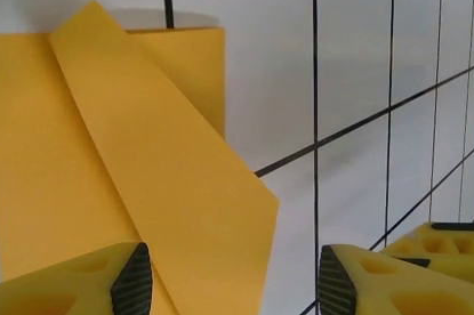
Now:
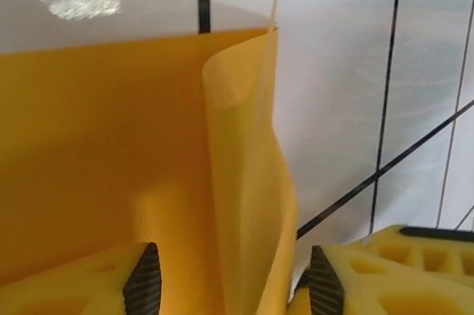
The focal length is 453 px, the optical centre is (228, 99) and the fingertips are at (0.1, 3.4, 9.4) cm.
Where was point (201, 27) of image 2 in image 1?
[167, 25]
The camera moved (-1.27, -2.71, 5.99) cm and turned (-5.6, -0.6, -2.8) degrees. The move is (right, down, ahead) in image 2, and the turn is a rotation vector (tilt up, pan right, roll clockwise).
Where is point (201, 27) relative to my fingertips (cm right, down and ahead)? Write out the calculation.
Same point in image 1: (167, 25)
Lens distortion: small
With the camera's turn undone = (167, 25) rotated by (5.6, 0.6, 2.8) degrees = (175, -24)
Disparity in y = -24 - 27 = -51 px
Pixels from centre = -24 - 99 = -123 px
Depth = (focal length * move down - pixels from centre * move ahead) / disparity = (453 * (-2.71) - (-123) * 5.99) / (-51) = (-1227.63 - (-736.77)) / (-51) = -490.86 / (-51) = 9.6 cm
Right of the camera = (x - centre x) * depth / focal length = (201 - 228) * 9.6 / 453 = -0.6 cm
Down from the camera = (y - centre y) * depth / focal length = (27 - 99) * 9.6 / 453 = -1.5 cm
From the fingertips = (right, down, depth) - fingertips = (-0.6, -1.5, 9.6) - (0.1, 3.4, 9.4) = (-0.7, -4.9, 0.2) cm
Between the fingers? no
